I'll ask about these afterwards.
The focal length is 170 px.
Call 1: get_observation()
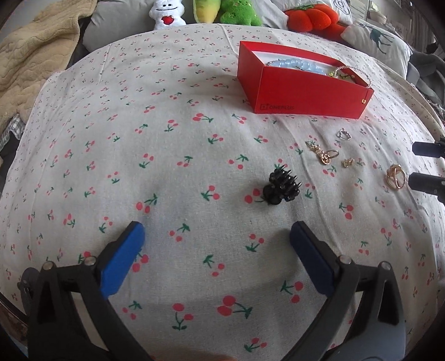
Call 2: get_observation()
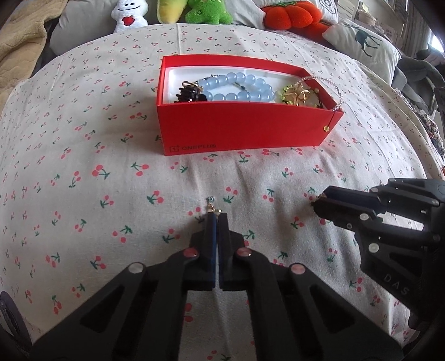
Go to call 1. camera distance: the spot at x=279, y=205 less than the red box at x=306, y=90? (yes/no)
Yes
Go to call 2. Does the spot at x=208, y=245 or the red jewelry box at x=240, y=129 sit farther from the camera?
The red jewelry box at x=240, y=129
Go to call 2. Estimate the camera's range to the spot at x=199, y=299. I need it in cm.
9.2cm
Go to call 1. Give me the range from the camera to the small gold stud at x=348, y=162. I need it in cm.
14.0cm
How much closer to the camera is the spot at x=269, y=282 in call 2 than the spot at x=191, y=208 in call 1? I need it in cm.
5.1cm
